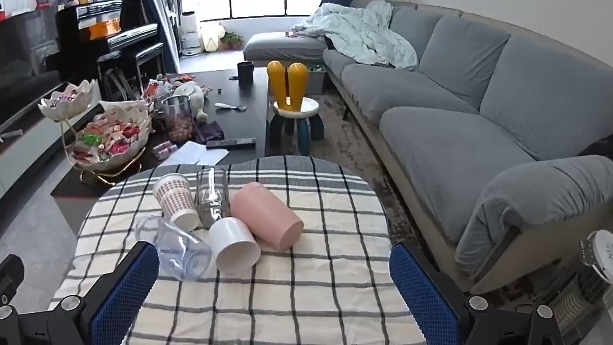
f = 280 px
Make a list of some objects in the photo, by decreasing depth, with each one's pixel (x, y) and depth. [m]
gray sofa: [262, 48]; 2.397 m
yellow rabbit-ear stool: [291, 108]; 1.468 m
black mug: [245, 69]; 1.437 m
clear glass cup: [177, 110]; 0.865 m
candy bowl: [115, 137]; 0.748 m
candy bowl: [68, 104]; 0.589 m
patterned paper cup: [173, 192]; 0.458 m
clear glass cup: [212, 202]; 0.445 m
pink cup: [268, 218]; 0.410 m
white cup: [235, 249]; 0.369 m
clear plastic cup: [184, 256]; 0.358 m

